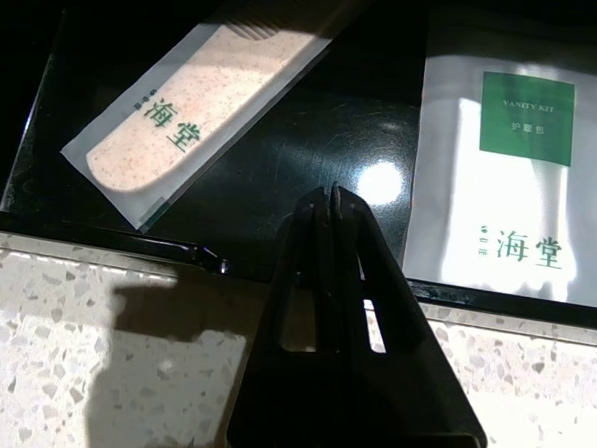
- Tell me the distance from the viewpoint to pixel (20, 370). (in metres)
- 0.146 metres.
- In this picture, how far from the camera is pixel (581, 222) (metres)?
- 0.143 metres.
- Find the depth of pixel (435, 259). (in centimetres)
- 14.1 centimetres.
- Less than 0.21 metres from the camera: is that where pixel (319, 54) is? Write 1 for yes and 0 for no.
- 1
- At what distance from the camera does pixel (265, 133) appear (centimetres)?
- 16.1 centimetres.
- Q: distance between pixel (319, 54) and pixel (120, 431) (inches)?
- 5.4 inches.
